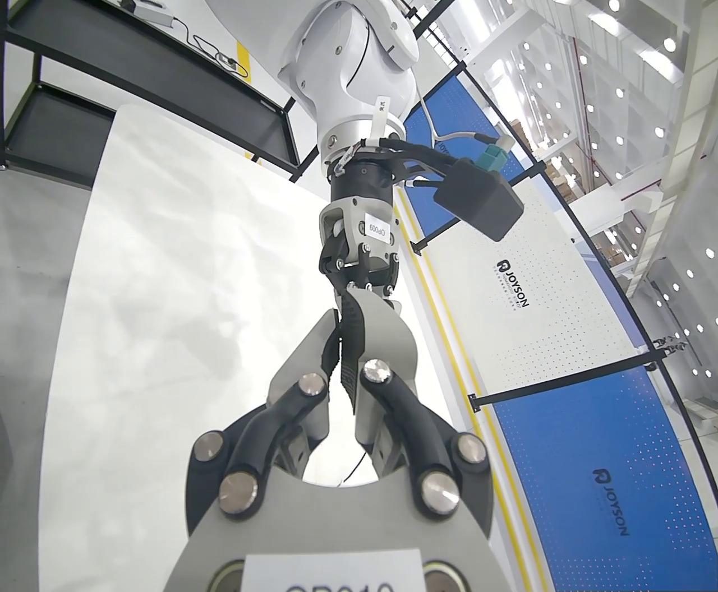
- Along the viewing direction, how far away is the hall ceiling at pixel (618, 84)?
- 138.5 inches
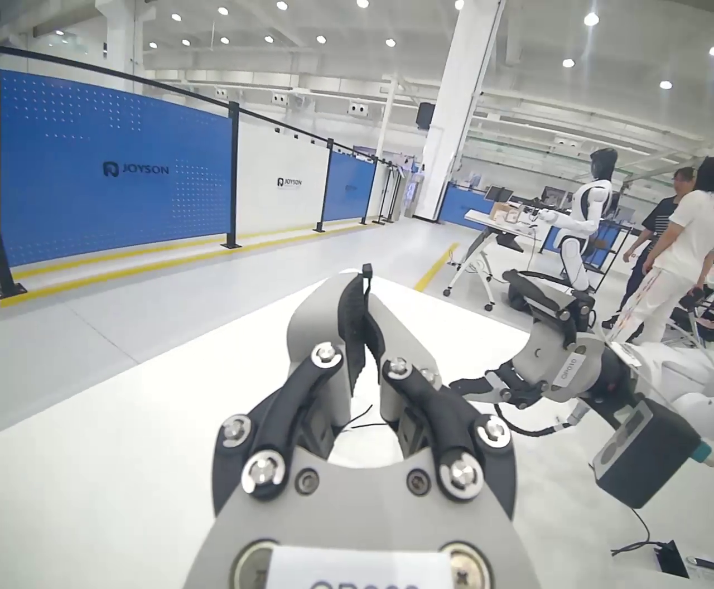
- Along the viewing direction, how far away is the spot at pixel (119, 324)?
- 49.0 inches
